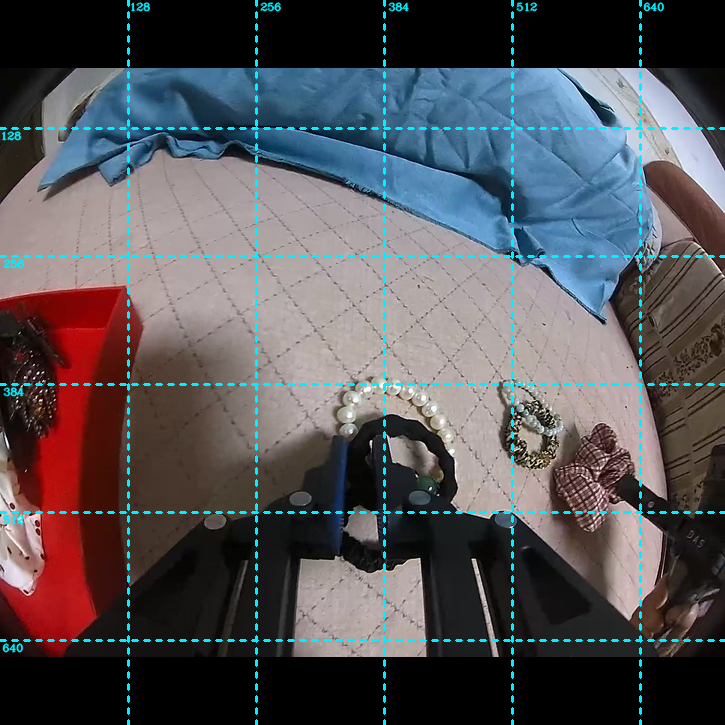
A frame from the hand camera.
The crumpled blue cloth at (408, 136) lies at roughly 23.2 cm from the camera.
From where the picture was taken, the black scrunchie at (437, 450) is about 14.1 cm away.
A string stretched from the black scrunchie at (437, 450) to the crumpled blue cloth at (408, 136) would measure 32.6 cm.
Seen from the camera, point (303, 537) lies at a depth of 6.6 cm.
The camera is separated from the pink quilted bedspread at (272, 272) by 16.8 cm.
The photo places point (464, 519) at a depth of 7.0 cm.
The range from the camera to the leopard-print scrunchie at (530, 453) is 17.3 cm.
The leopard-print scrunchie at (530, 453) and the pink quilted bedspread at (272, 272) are 22.3 cm apart.
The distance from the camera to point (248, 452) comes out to 11.8 cm.
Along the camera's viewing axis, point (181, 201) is 17.4 cm out.
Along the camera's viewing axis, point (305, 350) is 15.1 cm out.
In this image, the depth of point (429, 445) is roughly 14.2 cm.
